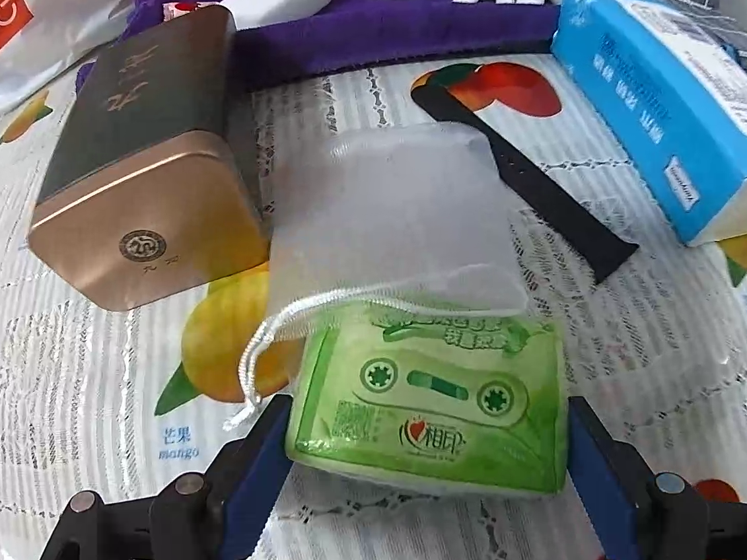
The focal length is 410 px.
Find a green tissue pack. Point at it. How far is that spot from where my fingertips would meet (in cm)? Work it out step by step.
Where the fingertips would meet: pixel (428, 400), depth ≈ 13.1 cm
Green tissue pack: pixel (430, 403), depth ≈ 10.0 cm
Forward = object depth - fingertip depth = 10.0 - 13.1 = -3.1 cm
Right of the fingertips ≈ 0.0 cm
Down from the fingertips ≈ -0.7 cm
Straight-line distance = √(forward² + right² + down²) = √((-3.1)² + 0.0² + (-0.7)²) = 3.2 cm
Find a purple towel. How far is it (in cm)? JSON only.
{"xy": [356, 31], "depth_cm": 18.2}
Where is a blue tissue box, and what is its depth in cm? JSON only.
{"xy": [716, 153], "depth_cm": 12.4}
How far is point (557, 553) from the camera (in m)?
0.11
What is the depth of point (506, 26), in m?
0.20
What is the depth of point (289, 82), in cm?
19.8
